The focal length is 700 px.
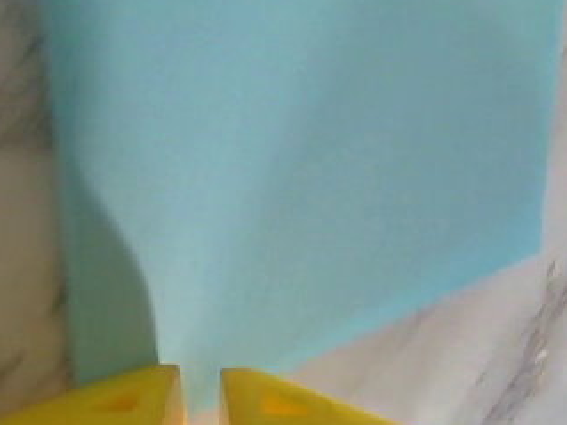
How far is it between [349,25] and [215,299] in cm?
4.1

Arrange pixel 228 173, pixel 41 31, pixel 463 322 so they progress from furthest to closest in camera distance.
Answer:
pixel 463 322, pixel 228 173, pixel 41 31

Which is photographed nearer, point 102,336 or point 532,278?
point 102,336

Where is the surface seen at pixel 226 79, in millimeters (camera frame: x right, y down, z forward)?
(-7, -16, 83)

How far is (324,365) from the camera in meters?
0.113

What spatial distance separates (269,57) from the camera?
0.086m

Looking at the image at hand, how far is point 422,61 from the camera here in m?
0.106

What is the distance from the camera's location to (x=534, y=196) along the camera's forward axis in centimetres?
14.1

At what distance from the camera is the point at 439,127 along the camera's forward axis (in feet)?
0.374

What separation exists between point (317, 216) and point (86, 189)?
3.7cm

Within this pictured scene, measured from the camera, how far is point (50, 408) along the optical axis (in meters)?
0.075

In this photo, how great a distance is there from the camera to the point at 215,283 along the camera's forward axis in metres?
0.092

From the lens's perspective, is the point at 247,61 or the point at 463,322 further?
the point at 463,322

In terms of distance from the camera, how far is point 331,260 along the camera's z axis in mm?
106

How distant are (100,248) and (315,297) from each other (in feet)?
0.128

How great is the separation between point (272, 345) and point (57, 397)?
0.113ft

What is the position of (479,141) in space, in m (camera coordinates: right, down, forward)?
(0.033, -0.012, 0.122)

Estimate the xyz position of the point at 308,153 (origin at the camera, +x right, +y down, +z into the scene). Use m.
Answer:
(0.003, -0.008, 0.096)

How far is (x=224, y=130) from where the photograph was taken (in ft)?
0.280

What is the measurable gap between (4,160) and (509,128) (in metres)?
0.091

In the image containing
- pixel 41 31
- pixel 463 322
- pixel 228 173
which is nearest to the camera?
pixel 41 31

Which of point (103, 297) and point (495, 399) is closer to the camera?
point (103, 297)

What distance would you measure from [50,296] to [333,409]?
0.111ft
